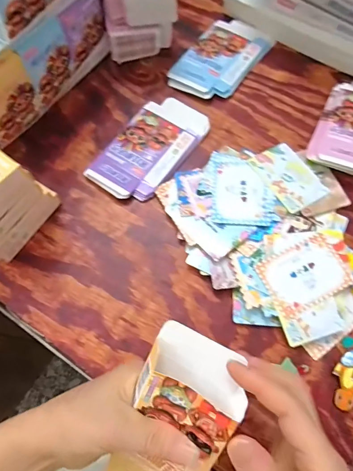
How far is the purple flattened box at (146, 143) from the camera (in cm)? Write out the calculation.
Opposite edges: (187, 105), (109, 192)
Real size ≈ 14.5 cm
Size in the image = √((187 - 109)² + (192 - 105)²) = 117 px
Focal length ≈ 360 px
Depth = focal length · real size / size in the image = 360 · 14.5 / 117 = 44.6 cm
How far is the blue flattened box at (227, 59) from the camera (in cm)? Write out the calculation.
Opposite edges: (247, 25), (189, 94)
Real size ≈ 12.4 cm
Size in the image = √((247 - 189)² + (94 - 25)²) = 90 px
Depth = focal length · real size / size in the image = 360 · 12.4 / 90 = 49.6 cm
